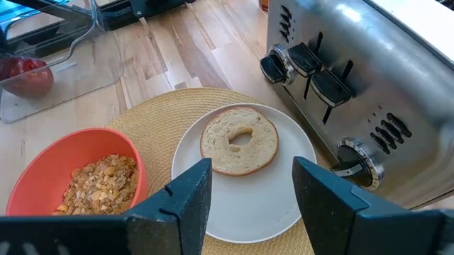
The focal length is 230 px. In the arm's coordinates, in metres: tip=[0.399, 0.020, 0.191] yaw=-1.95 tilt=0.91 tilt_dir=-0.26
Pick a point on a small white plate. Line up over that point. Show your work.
Small white plate: pixel (254, 211)
Spot straight below the gripper: (265, 226)
Offset right in the picture ≈ -0.012 m
Offset up in the picture ≈ 0.017 m
Picture right, in the arm's axes = (cos(yaw), sin(yaw)) = (cos(-1.95), sin(-1.95)) = (-0.370, -0.929)
Picture up, in the arm's axes = (-sin(yaw), cos(yaw)) = (0.929, -0.370)
Move = offset right × picture right + offset up × picture up = -0.012 × (-0.370, -0.929) + 0.017 × (0.929, -0.370) = (0.020, 0.005) m
Goal = tip + move = (0.399, 0.020) + (0.020, 0.005) = (0.419, 0.025) m
Distance to move = √(0.020² + 0.005²) = 0.021 m
Lined up already (within 0.02 m)? 0.021 ≥ 0.02, so no
